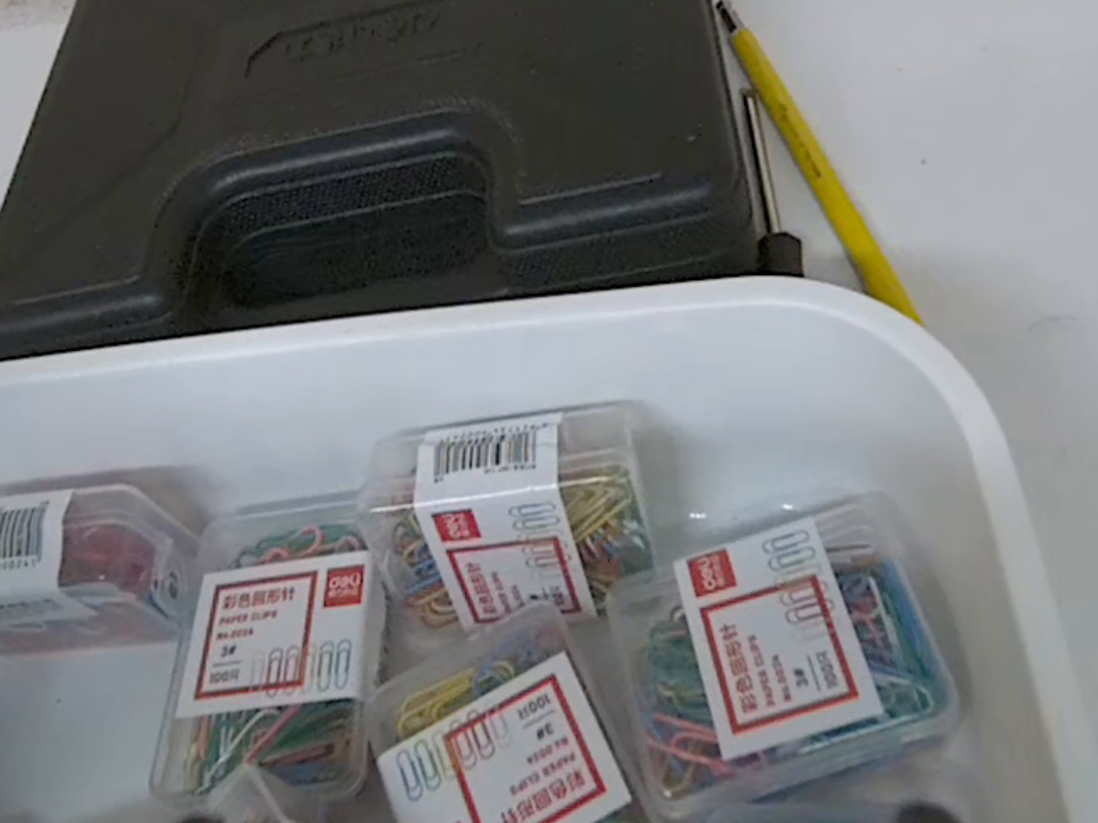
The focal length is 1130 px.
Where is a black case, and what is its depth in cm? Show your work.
Location: (383, 91)
Edges: (31, 122), (719, 42)
Size in the image = √((719 − 31)² + (122 − 42)²) = 693 px
True size ≈ 23.1 cm
Depth = focal length × true size ÷ size in the image = 1130 × 23.1 ÷ 693 = 37.7 cm
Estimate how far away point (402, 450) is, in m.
0.284
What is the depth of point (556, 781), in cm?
24.6
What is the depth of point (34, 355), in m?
0.336
